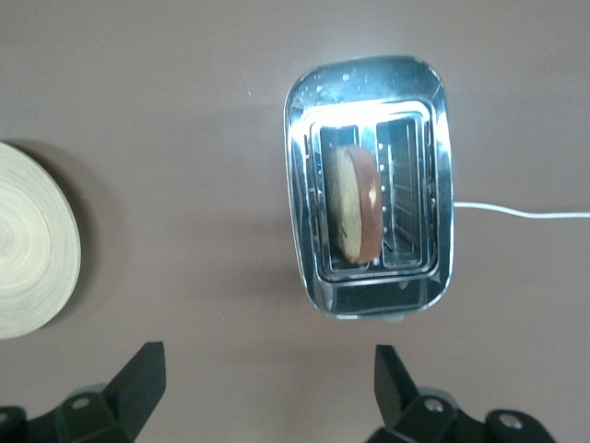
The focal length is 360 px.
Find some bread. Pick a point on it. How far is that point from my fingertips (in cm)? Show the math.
Where the fingertips would meet: pixel (273, 353), depth ≈ 16.4 cm
Bread: pixel (351, 174), depth ≈ 29.9 cm
Ahead = object depth - fingertip depth = 29.9 - 16.4 = 13.5 cm
Right of the fingertips ≈ 5.6 cm
Down from the fingertips ≈ -10.0 cm
Straight-line distance = √(ahead² + right² + down²) = √(13.5² + 5.6² + (-10.0)²) = 17.7 cm
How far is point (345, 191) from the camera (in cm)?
31.6
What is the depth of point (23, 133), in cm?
52.0
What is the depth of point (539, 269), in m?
0.530
